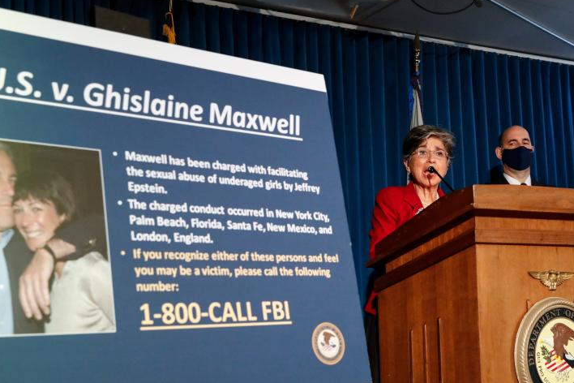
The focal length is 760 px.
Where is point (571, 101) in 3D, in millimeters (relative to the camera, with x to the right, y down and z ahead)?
(2163, -689, 5754)

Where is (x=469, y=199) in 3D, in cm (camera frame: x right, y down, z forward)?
(45, 2, 186)

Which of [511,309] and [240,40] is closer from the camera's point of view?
[511,309]

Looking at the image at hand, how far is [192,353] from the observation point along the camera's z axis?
1.70 meters

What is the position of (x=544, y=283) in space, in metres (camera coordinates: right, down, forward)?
(0.63, 0.23, 1.85)

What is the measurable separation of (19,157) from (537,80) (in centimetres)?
476

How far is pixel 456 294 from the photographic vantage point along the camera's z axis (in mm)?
1889

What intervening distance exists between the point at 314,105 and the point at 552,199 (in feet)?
2.28

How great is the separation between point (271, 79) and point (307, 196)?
34cm

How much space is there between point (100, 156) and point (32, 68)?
0.24 metres

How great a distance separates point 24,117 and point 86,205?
23 cm

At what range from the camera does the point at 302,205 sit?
201cm

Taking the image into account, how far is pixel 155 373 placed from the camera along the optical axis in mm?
1646

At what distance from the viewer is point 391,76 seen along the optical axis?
5.12 m

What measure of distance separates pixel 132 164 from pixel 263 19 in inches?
124

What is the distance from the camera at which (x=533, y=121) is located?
5589mm

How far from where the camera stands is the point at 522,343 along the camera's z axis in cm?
178

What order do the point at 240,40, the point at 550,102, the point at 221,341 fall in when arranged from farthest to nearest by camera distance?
the point at 550,102, the point at 240,40, the point at 221,341

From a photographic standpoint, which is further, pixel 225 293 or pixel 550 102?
pixel 550 102

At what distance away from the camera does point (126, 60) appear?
188 cm

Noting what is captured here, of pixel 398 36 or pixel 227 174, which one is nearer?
pixel 227 174

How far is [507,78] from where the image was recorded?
5542mm

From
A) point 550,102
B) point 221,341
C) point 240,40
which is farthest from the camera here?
point 550,102
